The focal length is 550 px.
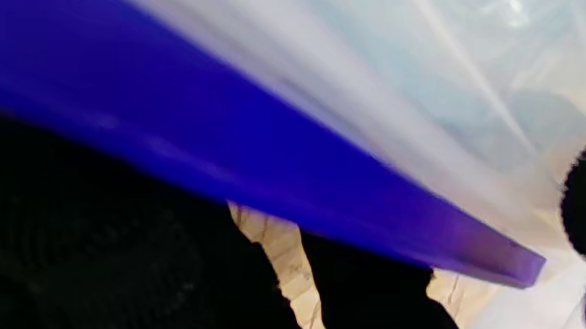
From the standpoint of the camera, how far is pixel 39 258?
0.182ft

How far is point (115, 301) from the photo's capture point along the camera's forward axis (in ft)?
0.189

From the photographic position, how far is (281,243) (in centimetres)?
19.2

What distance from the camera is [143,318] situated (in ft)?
0.192

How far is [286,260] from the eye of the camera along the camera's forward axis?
19.9 cm

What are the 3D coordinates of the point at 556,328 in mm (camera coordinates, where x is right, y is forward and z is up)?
(175, 366, -109)

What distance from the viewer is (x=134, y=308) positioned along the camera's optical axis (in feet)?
0.191

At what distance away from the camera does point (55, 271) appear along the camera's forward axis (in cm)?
5.6

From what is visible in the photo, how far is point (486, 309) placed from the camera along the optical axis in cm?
38.8

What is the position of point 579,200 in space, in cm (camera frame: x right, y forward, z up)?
(4.5, 8.6, -0.6)

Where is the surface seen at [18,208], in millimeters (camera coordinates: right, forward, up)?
(-28, 56, -4)

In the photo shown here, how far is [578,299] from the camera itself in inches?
14.34
